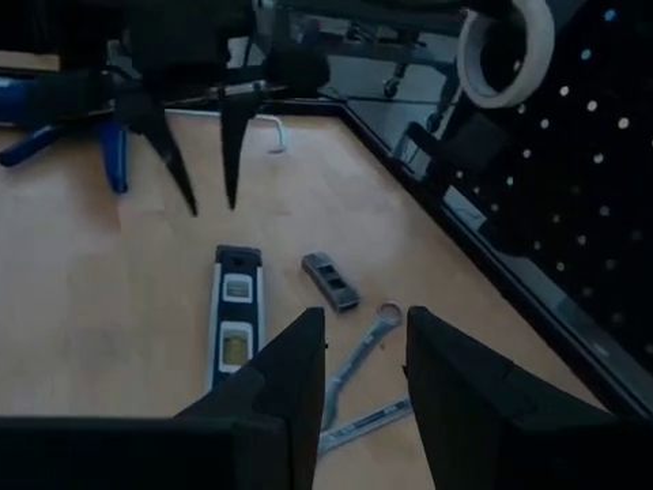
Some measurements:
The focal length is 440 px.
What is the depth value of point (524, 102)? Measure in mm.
The camera is 439 millimeters from point (524, 102).
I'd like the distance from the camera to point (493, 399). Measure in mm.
Its depth is about 62 millimeters.
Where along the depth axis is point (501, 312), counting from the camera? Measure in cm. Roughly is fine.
43 centimeters, roughly.
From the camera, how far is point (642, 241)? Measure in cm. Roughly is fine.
36 centimeters from the camera.
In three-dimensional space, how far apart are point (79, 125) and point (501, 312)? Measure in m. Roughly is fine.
About 0.49 meters, straight-line.
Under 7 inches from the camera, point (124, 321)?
No
